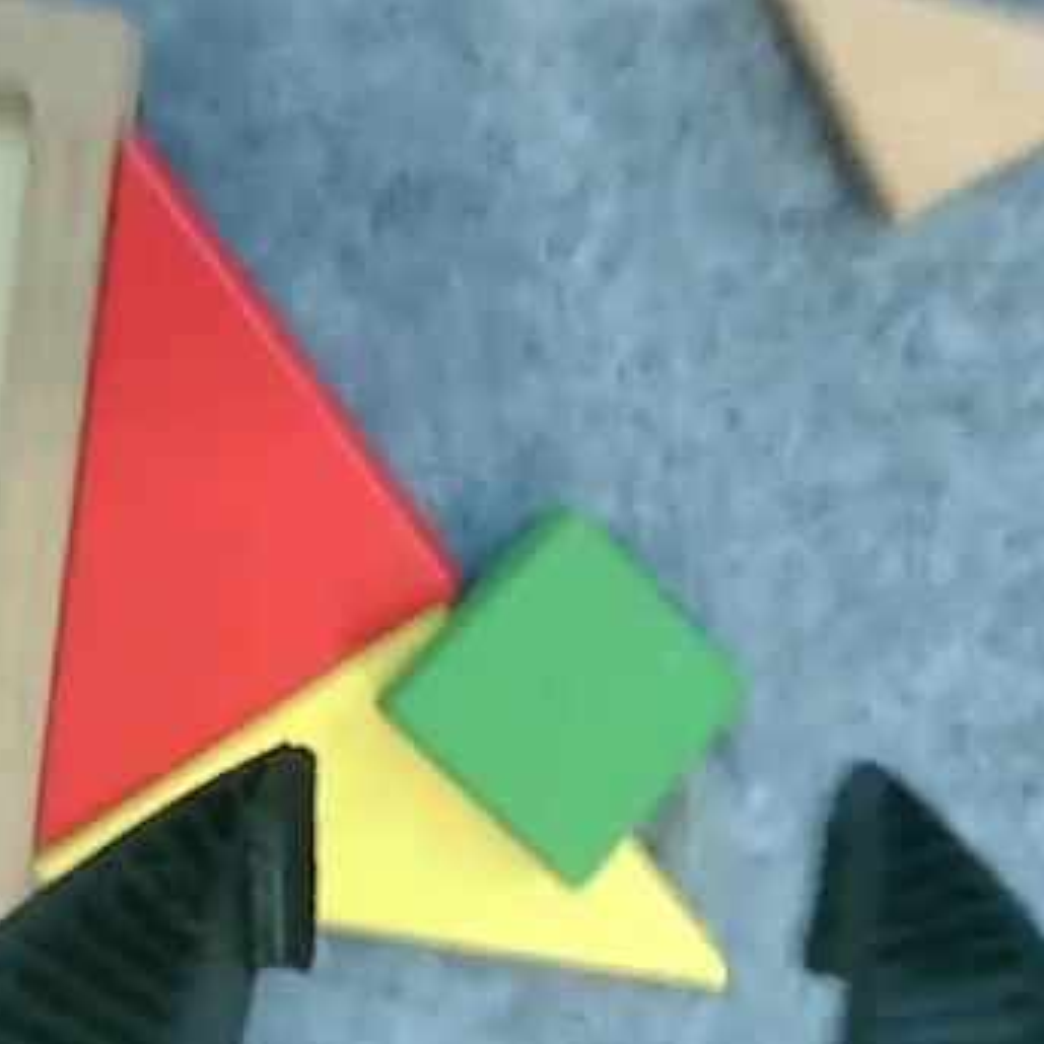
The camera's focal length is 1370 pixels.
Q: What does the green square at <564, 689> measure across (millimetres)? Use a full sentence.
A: The width across the green square at <564, 689> works out to 34 millimetres.
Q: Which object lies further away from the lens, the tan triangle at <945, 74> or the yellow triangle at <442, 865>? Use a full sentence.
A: Of the two, the tan triangle at <945, 74> and the yellow triangle at <442, 865>, the farther is the yellow triangle.
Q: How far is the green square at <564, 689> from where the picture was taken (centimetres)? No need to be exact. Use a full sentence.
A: In camera coordinates, the green square at <564, 689> has a depth of 16 centimetres.
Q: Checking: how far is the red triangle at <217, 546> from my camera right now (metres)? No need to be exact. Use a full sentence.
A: The red triangle at <217, 546> has a depth from the camera of 0.17 metres.
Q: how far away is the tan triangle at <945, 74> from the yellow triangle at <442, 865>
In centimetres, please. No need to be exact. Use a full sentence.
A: The Euclidean distance from the yellow triangle at <442, 865> to the tan triangle at <945, 74> measures 11 centimetres.
